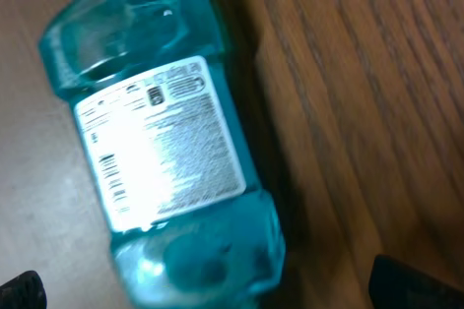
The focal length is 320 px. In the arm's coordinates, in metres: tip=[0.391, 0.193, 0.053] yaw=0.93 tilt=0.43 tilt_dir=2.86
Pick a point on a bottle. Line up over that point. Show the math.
Bottle: pixel (134, 52)
Going straight down, the gripper lands at: (209, 267)
Error right in the image ≈ -0.030 m
Error up in the image ≈ 0.081 m
Image right, in the arm's axes = (cos(yaw), sin(yaw)) = (cos(0.93), sin(0.93)) = (0.598, 0.802)
Image up, in the arm's axes = (-sin(yaw), cos(yaw)) = (-0.802, 0.598)
Move = error right × image right + error up × image up = -0.030 × (0.598, 0.802) + 0.081 × (-0.802, 0.598) = (-0.083, 0.024) m
New position = tip + move = (0.391, 0.193) + (-0.083, 0.024) = (0.308, 0.217) m
Distance to move = √((-0.083)² + 0.024²) = 0.086 m
Lined up before moving (within 0.02 m)? 0.086 ≥ 0.02, so no
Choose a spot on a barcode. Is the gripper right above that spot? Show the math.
Barcode: pixel (112, 177)
Going straight down, the gripper lands at: (209, 267)
Error right in the image ≈ -0.040 m
Error up in the image ≈ 0.033 m
Image right, in the arm's axes = (cos(yaw), sin(yaw)) = (cos(0.93), sin(0.93)) = (0.598, 0.802)
Image up, in the arm's axes = (-sin(yaw), cos(yaw)) = (-0.802, 0.598)
Move = error right × image right + error up × image up = -0.040 × (0.598, 0.802) + 0.033 × (-0.802, 0.598) = (-0.050, -0.012) m
New position = tip + move = (0.391, 0.193) + (-0.050, -0.012) = (0.341, 0.181) m
Distance to move = √((-0.050)² + (-0.012)²) = 0.051 m
Lined up (within 0.02 m)? 0.051 ≥ 0.02, so no
